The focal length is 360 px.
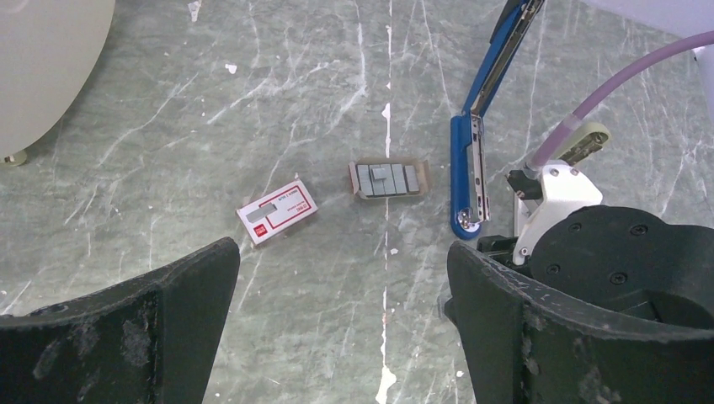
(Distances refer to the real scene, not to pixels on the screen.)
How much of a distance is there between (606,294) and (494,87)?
0.32 metres

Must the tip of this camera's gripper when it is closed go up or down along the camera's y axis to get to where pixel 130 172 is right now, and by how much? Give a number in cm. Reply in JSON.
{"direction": "up", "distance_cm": 4.6}

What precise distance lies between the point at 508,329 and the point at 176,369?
8.9 centimetres

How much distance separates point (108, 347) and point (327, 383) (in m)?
0.30

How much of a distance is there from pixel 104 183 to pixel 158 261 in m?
0.09

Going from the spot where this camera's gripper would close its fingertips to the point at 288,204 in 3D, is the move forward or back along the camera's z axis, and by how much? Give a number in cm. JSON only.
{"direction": "forward", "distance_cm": 20.0}

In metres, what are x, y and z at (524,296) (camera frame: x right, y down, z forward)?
(0.041, 0.022, 0.088)

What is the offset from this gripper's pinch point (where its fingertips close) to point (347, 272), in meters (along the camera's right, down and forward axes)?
(-0.003, 0.051, 0.217)

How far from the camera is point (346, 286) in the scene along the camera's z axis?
36.2cm

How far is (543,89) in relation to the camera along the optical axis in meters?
0.52

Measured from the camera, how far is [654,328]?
64 mm

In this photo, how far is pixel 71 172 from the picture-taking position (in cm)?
31.6

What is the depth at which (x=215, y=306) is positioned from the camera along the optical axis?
0.12 meters

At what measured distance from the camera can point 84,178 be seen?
0.32m

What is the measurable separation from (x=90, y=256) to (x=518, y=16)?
0.46 meters

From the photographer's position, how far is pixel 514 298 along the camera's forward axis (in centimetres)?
8.7

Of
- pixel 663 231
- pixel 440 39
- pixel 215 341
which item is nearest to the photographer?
pixel 215 341

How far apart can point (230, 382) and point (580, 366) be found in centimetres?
31.4

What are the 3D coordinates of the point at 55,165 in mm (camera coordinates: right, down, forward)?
(-262, -34, 313)

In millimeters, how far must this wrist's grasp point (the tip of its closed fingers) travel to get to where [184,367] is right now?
69

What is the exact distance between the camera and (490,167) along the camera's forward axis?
45.5cm

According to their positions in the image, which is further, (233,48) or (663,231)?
(233,48)

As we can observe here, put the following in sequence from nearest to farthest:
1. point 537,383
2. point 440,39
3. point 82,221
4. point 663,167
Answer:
point 537,383
point 82,221
point 440,39
point 663,167

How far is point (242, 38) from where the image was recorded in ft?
1.31

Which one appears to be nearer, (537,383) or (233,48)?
(537,383)

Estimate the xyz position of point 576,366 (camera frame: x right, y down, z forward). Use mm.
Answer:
(38, 28, 63)

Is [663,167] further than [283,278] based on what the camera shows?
Yes
